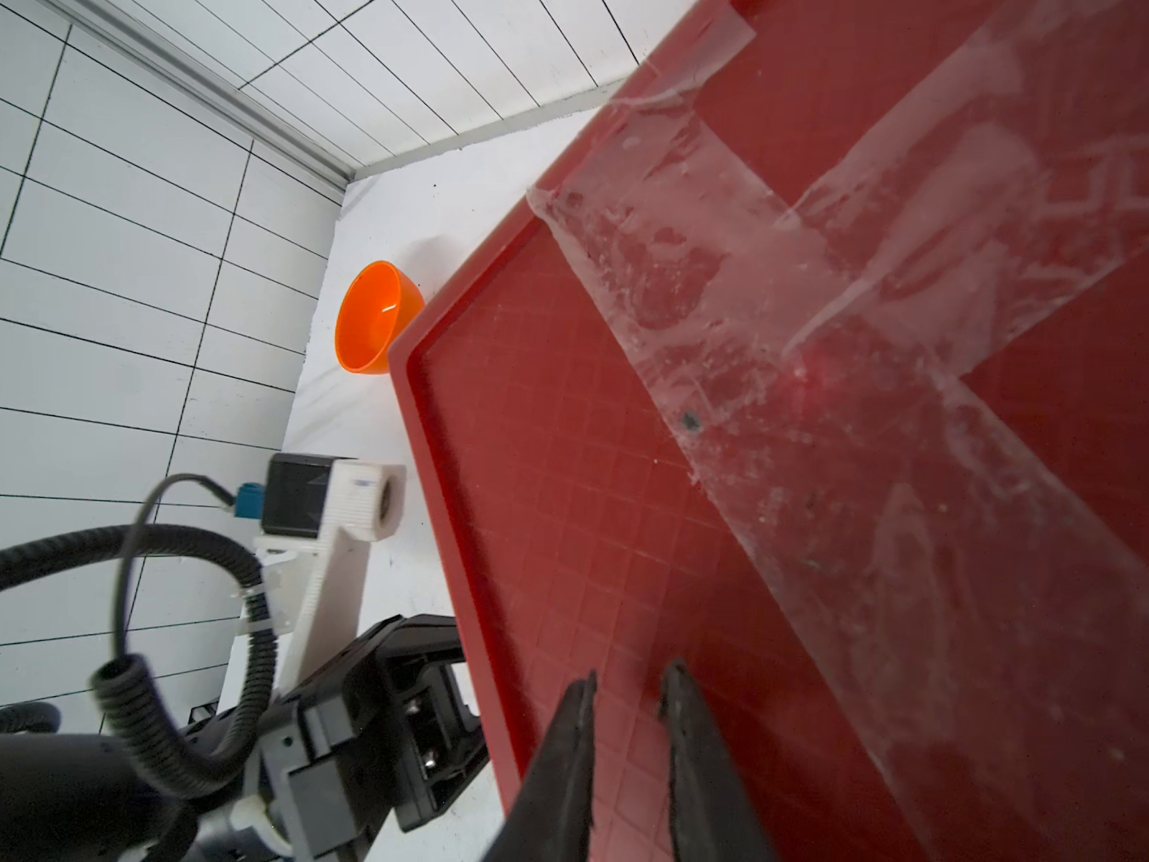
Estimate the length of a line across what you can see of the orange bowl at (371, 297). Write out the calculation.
True span ≈ 11.2 cm
Opposite edges: (345, 369), (400, 272)
Span in pixels = √((400 - 345)² + (369 - 272)²) = 112 px
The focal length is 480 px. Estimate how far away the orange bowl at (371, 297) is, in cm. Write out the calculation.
Depth = focal length · true span / span in pixels = 480 · 11.2 / 112 = 48.0 cm
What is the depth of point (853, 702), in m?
0.084
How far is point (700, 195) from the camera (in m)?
0.121
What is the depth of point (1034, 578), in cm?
7.5
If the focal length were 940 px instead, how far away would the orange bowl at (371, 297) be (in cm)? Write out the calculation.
Depth = focal length · true span / span in pixels = 940 · 11.2 / 112 = 94.0 cm
